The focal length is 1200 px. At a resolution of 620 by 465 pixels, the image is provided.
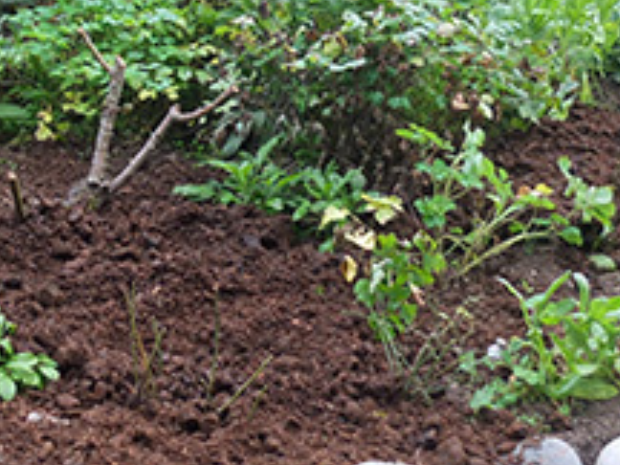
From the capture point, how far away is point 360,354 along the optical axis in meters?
3.19

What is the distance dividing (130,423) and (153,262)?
2.13 feet

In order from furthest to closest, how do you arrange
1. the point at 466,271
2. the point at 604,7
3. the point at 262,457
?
the point at 604,7 > the point at 466,271 > the point at 262,457

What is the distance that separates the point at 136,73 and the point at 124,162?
1.14ft

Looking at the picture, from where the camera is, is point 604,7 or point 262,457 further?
point 604,7

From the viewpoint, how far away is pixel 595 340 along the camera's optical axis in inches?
122

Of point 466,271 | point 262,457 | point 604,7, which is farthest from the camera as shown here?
point 604,7

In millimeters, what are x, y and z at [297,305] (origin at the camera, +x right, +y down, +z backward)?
(-39, 198, -3303)

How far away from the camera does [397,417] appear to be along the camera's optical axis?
9.92 feet

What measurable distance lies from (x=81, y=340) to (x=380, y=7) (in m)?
1.32

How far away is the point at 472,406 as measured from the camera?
305cm

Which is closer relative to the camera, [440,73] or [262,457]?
[262,457]

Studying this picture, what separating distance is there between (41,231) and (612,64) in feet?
7.85

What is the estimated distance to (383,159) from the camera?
12.2ft

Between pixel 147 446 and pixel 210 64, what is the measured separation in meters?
1.48

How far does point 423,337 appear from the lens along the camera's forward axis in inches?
129

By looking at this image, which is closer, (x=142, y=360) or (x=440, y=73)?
(x=142, y=360)

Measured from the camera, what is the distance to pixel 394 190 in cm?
367

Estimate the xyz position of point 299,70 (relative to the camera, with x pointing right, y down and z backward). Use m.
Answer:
(-0.03, -0.48, -3.57)

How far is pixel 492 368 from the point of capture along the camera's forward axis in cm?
324

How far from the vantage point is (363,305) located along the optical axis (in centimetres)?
333

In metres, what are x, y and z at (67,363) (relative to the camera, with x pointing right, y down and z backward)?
(-0.61, 0.33, -2.98)

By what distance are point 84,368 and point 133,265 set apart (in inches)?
17.9
